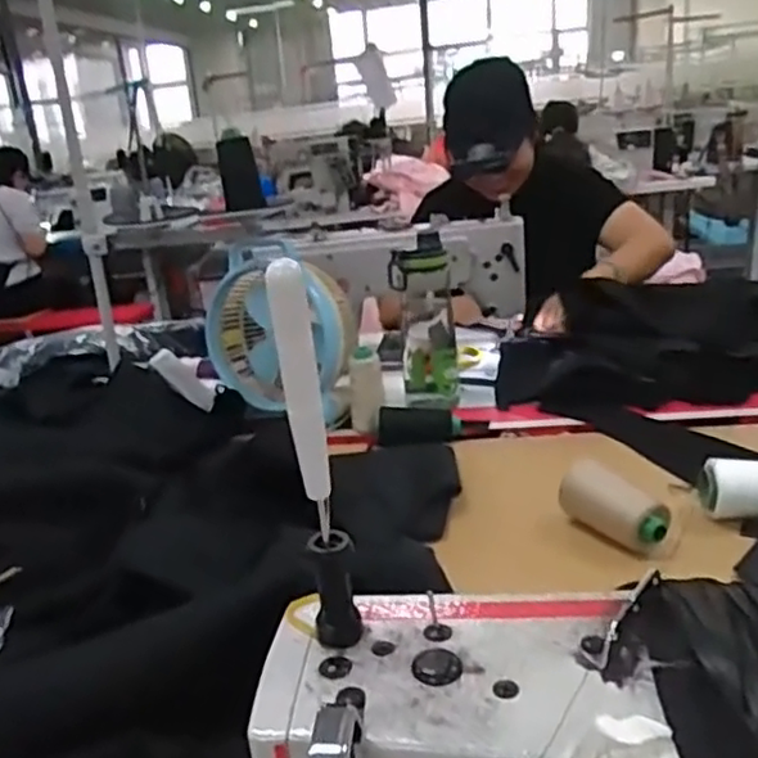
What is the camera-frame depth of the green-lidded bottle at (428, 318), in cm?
108.1
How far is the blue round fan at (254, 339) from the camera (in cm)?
111.2
